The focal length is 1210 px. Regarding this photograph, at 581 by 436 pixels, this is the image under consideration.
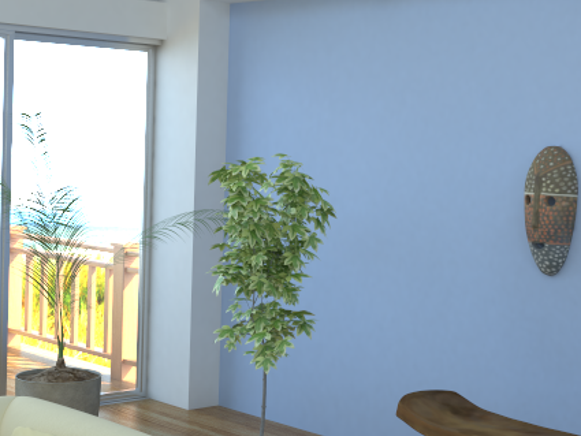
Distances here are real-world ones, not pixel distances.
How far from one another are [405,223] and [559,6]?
1281 millimetres

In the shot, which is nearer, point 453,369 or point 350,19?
point 453,369

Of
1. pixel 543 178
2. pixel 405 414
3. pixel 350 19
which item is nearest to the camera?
pixel 405 414

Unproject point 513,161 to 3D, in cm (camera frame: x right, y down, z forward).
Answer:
(95, -24, 511)

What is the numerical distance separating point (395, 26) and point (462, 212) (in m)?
0.96

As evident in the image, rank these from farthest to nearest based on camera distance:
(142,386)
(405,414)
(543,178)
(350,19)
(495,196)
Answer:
(142,386)
(350,19)
(495,196)
(543,178)
(405,414)

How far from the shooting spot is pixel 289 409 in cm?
629

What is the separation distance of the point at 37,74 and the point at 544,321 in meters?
2.99

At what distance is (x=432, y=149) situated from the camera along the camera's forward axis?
18.0 ft

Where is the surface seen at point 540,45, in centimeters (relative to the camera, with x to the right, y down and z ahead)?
(104, -72, 499)

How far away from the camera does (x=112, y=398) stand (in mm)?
6791

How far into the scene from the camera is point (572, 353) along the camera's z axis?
4891 mm

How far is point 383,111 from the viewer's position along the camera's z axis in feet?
18.7

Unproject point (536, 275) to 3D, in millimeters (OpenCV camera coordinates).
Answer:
(1032, 242, 5027)

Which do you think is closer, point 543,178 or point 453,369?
point 543,178

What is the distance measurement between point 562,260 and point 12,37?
3.02 metres

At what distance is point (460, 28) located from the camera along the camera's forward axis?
17.5ft

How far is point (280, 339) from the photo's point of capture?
4.79 meters

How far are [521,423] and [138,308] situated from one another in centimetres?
296

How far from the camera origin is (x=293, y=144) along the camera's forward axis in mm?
6226

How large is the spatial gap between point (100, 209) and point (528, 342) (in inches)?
105

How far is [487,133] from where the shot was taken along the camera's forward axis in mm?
5218

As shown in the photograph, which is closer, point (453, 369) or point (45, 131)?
point (453, 369)
